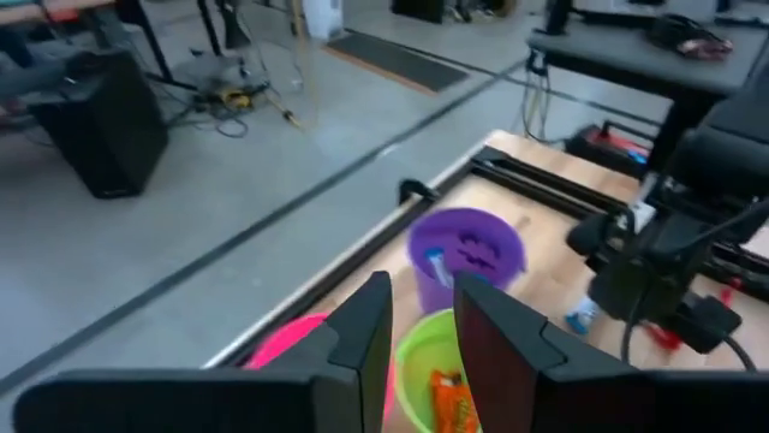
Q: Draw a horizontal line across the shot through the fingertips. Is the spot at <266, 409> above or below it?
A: The spot at <266, 409> appears below the fingertips in the shot.
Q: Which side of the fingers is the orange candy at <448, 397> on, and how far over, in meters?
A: Estimate: 0.057 m to the right.
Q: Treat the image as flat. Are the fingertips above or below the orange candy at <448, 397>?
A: In the image, the fingertips are above the orange candy at <448, 397>.
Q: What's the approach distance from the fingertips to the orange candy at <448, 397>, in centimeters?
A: That'd be 24.5 cm.
